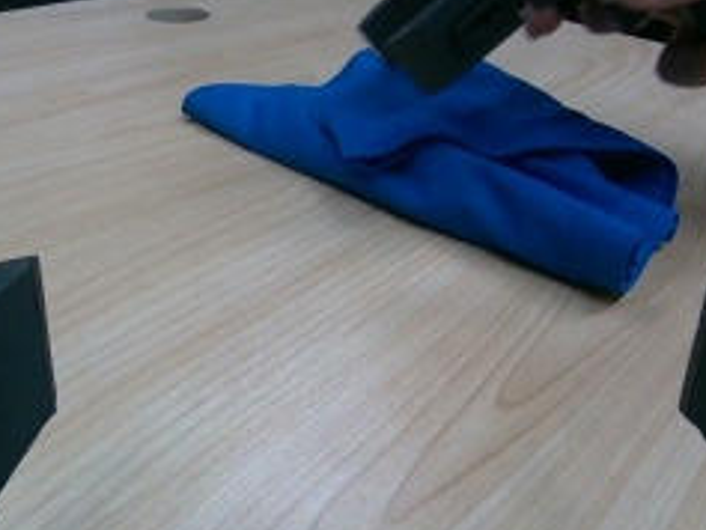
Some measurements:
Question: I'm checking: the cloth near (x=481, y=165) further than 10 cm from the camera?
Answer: Yes

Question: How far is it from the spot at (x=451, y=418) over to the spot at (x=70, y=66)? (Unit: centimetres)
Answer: 32.9 cm

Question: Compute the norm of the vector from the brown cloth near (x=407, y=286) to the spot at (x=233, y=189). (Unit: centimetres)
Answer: Not in view

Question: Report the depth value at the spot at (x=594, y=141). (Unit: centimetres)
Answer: 27.1 cm

